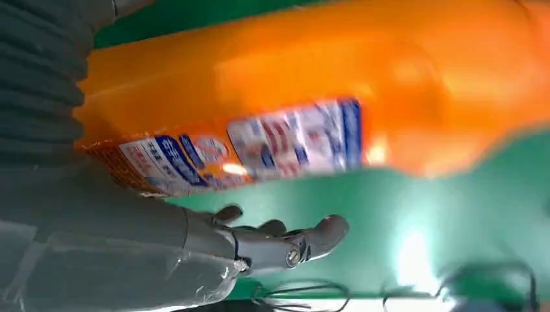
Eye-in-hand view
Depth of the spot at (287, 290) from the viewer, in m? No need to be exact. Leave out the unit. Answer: 0.56
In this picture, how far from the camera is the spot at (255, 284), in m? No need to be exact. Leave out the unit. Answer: 0.54
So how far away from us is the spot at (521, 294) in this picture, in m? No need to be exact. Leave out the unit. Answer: 0.46
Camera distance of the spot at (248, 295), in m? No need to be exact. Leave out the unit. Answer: 0.61
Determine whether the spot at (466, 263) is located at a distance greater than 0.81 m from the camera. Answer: No.
